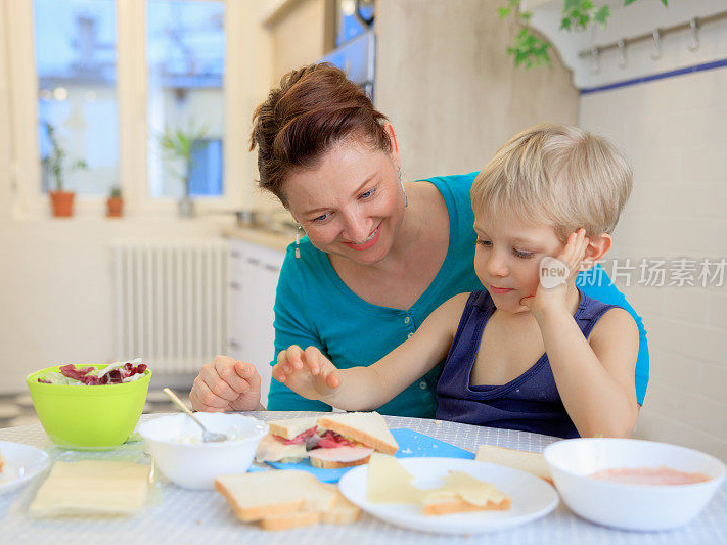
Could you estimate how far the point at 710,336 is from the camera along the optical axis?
209 cm

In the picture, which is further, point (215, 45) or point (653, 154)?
point (215, 45)

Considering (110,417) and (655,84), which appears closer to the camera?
(110,417)

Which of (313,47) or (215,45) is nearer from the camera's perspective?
(313,47)

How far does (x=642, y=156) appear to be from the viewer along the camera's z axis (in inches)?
91.8

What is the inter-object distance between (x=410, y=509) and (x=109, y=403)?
1.47 ft

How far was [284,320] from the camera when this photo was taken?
1679mm

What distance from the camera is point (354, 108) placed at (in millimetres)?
1392

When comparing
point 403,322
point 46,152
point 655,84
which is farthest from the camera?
point 46,152

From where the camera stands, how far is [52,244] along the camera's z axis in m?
4.07

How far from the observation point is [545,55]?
2443 millimetres

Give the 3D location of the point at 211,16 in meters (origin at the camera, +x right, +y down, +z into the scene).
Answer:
(-0.92, -1.54, 4.41)

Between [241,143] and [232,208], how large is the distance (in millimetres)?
402

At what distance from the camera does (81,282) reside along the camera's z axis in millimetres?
4154

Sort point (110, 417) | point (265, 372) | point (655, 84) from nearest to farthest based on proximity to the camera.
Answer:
1. point (110, 417)
2. point (655, 84)
3. point (265, 372)

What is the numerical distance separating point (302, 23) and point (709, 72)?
7.27 ft

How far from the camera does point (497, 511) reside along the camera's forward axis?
30.6 inches

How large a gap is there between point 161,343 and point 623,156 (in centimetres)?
343

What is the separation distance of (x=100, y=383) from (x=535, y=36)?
6.72 feet

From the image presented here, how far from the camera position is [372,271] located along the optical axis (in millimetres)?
1649

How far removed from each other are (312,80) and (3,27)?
3233 millimetres

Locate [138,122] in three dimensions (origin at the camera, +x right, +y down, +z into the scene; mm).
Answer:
(-1311, -876, 4266)

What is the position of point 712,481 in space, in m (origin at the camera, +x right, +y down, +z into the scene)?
(0.36, 0.21, 0.75)
